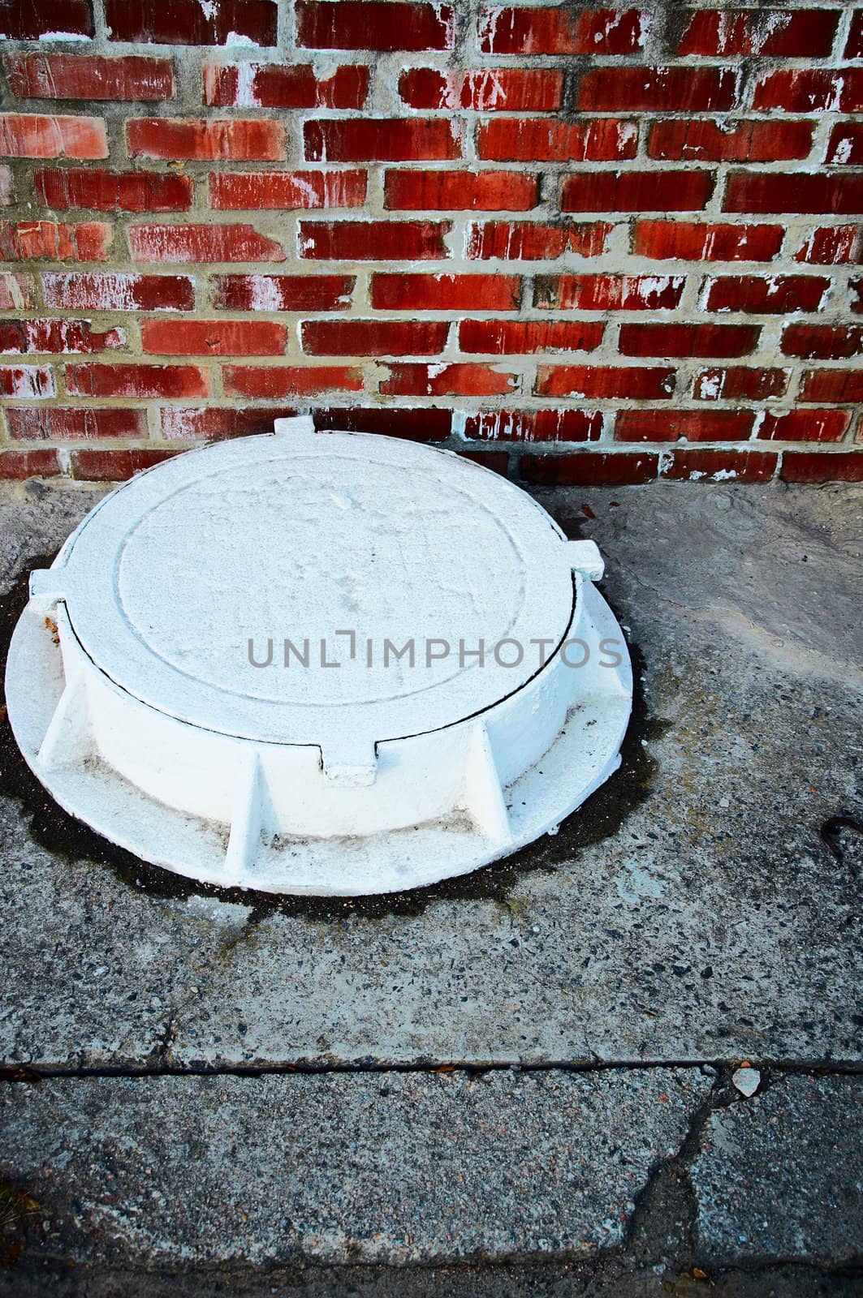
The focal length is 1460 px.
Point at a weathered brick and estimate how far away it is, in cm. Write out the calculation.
Position in the image: (562, 32)
Edge pixels: (480, 32), (644, 32)
Span in pixels = 644 − 480 = 164 px
Actual span ≈ 25.0 cm
Distance = focal length × actual span / span in pixels = 1460 × 25.0 / 164 = 222.6 cm
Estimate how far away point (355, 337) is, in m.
2.48
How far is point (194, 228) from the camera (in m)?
2.36
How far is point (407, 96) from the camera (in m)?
2.27
